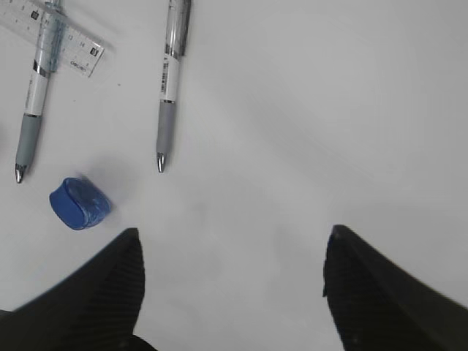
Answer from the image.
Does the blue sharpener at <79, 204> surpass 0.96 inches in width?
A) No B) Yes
B) Yes
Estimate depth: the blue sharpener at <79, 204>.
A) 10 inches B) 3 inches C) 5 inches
A) 10 inches
